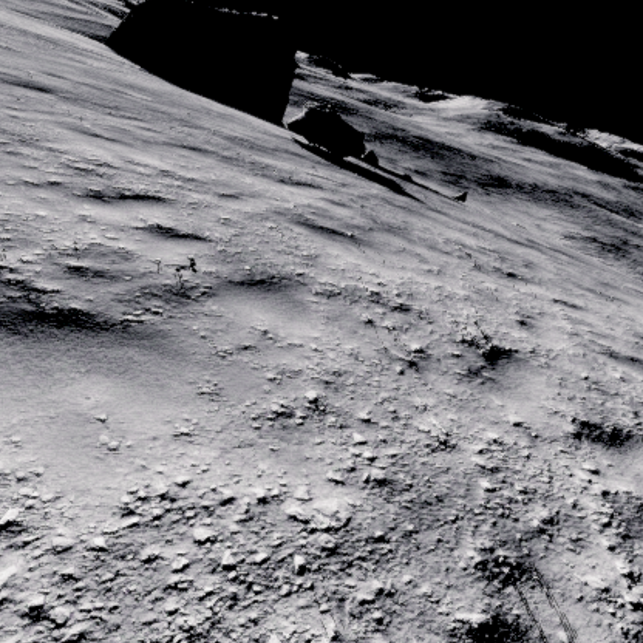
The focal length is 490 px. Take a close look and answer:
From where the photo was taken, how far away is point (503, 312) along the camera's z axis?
571cm

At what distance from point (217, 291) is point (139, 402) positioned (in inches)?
58.9

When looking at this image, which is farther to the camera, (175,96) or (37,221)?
(175,96)

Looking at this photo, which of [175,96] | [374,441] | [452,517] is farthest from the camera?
[175,96]

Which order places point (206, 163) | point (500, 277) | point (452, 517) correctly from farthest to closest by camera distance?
1. point (206, 163)
2. point (500, 277)
3. point (452, 517)

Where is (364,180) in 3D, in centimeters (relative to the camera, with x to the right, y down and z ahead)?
(112, -368, 1234)

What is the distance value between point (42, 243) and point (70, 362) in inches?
62.6

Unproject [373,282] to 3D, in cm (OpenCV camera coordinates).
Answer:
(56, -44, 521)

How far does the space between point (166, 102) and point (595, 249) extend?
50.5 m

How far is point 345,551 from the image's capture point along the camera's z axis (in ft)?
7.24

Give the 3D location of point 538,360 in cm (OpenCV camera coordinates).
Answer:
(205, 35, 461)

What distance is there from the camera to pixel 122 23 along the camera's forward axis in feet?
99.9

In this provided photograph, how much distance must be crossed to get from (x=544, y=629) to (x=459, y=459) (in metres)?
0.98

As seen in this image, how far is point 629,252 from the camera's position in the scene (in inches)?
2237

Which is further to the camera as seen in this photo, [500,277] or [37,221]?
[500,277]

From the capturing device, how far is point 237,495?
2.32 m

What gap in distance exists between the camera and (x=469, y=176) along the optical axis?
2692 inches

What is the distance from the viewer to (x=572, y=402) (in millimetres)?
4063

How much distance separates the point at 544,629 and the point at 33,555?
1941mm

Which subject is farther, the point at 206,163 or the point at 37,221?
the point at 206,163

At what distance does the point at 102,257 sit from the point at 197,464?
228 centimetres

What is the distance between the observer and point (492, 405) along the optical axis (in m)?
3.67

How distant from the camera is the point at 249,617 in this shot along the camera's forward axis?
6.11 ft
